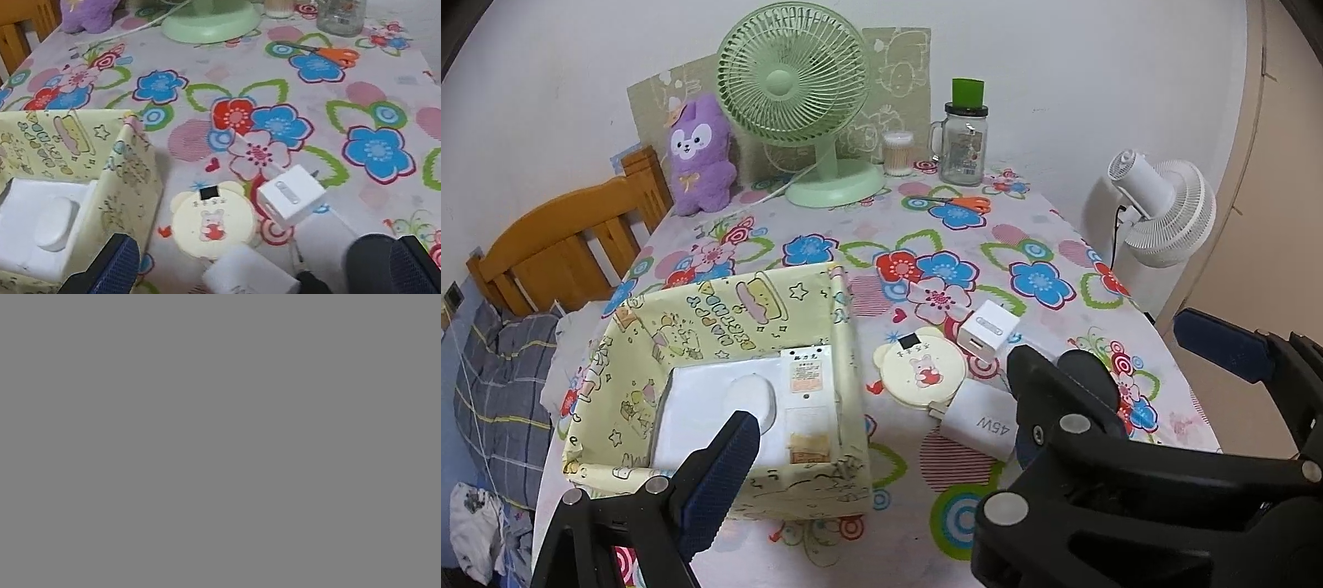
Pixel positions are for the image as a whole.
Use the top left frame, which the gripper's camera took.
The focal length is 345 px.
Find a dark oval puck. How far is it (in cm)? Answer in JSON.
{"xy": [370, 282], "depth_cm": 23.0}
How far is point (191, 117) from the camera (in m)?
0.394
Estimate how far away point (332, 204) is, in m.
0.308
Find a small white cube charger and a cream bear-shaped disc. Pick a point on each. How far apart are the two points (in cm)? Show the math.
Small white cube charger: at (292, 199), depth: about 28.3 cm
Cream bear-shaped disc: at (213, 224), depth: about 28.3 cm
Offset across the image: about 6.9 cm
Depth offset = 28.3 - 28.3 = 0.0 cm
Distance = sqrt(offset across the image^2 + depth offset^2) = sqrt(6.9^2 + 0.0^2) = 6.9 cm
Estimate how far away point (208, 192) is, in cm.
30.7
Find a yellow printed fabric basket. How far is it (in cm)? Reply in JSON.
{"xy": [133, 171], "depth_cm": 24.3}
